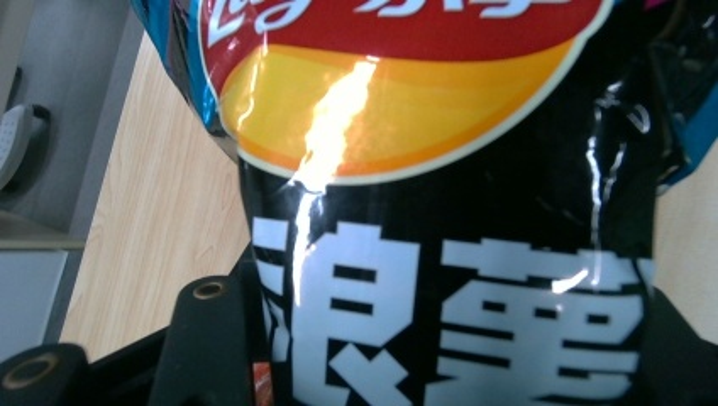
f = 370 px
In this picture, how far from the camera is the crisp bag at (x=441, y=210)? 6.1 cm
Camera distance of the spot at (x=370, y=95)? 6.3 cm
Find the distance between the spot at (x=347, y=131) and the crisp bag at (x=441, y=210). 2.1 cm
